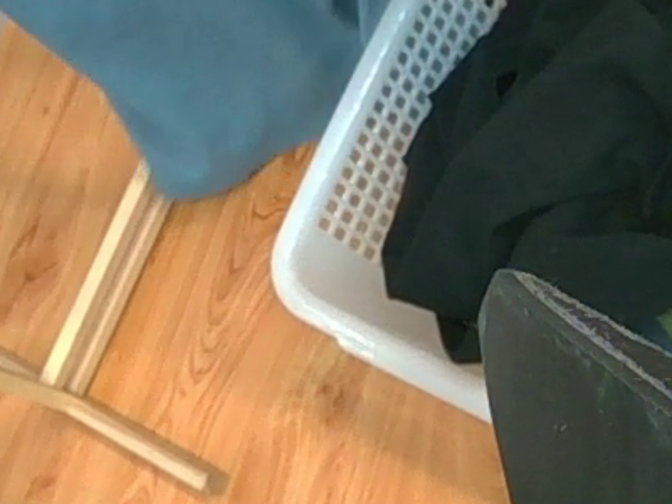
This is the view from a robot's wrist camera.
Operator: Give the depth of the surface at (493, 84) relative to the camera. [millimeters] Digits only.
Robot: 574
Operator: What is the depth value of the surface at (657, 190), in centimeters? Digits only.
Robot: 49.3
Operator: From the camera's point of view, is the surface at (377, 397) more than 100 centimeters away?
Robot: No
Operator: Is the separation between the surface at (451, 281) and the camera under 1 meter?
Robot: Yes
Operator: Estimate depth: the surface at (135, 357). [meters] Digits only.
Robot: 0.751
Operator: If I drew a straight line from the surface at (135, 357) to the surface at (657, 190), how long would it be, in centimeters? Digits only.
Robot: 39.2
